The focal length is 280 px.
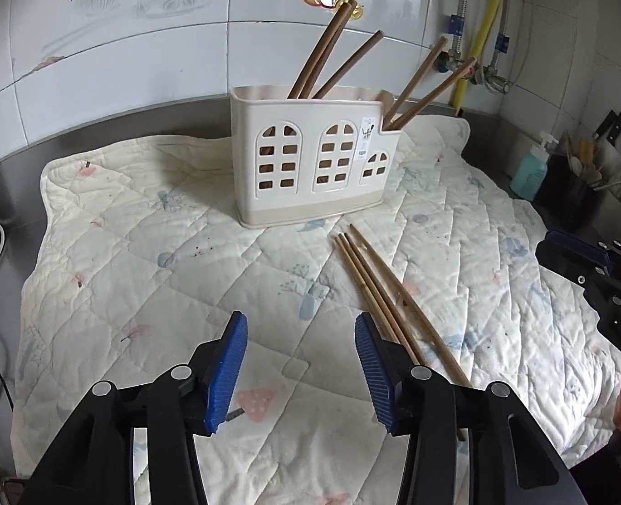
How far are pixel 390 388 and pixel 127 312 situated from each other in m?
0.23

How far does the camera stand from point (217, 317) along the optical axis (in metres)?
0.22

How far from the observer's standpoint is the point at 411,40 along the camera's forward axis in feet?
1.17

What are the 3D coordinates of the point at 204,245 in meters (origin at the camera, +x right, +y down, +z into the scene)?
(-0.109, -0.007, 0.275)

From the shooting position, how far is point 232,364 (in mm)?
92

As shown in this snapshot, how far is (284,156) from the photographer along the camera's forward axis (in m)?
0.26

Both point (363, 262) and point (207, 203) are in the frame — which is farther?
point (207, 203)

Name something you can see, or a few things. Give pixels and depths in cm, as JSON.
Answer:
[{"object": "white plastic utensil holder", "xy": [313, 168], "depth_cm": 27.8}, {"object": "steel counter", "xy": [118, 123], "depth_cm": 27.4}, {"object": "quilted mat", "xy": [163, 245], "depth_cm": 26.8}]

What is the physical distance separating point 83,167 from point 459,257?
1.655 ft

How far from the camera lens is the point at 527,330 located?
0.759ft

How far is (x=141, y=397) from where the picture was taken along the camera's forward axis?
6.6 cm

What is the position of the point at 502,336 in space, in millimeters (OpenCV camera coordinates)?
(195, 85, 225)

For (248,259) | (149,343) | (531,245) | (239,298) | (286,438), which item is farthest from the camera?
(531,245)

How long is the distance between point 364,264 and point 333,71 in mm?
306

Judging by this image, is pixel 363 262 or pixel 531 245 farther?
pixel 531 245

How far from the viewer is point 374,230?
32.4cm

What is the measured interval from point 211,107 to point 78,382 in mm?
349

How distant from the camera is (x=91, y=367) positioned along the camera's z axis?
0.16 meters
